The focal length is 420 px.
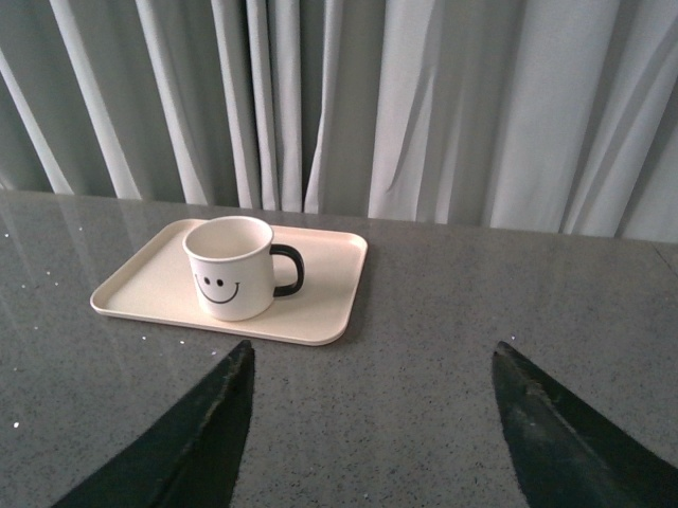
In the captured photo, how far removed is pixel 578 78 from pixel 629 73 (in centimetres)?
5.5

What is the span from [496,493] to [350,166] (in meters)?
0.485

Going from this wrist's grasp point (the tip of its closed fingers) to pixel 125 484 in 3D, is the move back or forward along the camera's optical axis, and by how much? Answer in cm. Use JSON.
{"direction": "back", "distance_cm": 4.2}

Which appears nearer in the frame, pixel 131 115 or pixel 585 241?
pixel 585 241

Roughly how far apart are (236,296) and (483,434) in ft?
0.880

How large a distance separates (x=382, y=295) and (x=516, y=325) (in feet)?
0.501

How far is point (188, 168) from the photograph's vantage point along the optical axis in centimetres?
69.5

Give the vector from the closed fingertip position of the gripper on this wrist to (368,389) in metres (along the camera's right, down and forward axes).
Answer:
(0.019, 0.099, 0.289)

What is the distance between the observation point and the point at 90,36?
599 millimetres

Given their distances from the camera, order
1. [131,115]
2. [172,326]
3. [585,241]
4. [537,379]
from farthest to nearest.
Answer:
[131,115] → [585,241] → [172,326] → [537,379]

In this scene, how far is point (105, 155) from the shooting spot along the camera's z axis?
0.709 meters

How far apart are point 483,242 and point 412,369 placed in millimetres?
283

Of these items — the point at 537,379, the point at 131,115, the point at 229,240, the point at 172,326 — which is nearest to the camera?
the point at 537,379

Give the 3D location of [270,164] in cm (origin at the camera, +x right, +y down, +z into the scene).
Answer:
(-10.7, -14.7, 65.4)

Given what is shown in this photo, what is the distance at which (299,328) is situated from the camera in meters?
0.459

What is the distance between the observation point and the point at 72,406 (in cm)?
37.5

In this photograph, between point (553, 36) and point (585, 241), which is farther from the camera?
point (585, 241)

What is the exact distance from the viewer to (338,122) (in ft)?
2.020

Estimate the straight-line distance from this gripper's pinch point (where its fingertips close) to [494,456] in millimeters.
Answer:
293

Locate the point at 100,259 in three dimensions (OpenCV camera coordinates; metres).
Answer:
(-0.333, 0.001, 0.584)

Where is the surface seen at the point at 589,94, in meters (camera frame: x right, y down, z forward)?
(0.299, -0.197, 0.500)

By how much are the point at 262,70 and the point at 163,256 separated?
290 millimetres

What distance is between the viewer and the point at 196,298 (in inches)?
19.83

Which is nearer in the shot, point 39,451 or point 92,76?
point 39,451

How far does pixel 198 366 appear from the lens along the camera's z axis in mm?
415

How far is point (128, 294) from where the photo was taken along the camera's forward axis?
51.1 centimetres

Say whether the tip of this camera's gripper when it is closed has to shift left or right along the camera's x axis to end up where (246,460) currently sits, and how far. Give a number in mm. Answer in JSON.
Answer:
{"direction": "left", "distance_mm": 81}
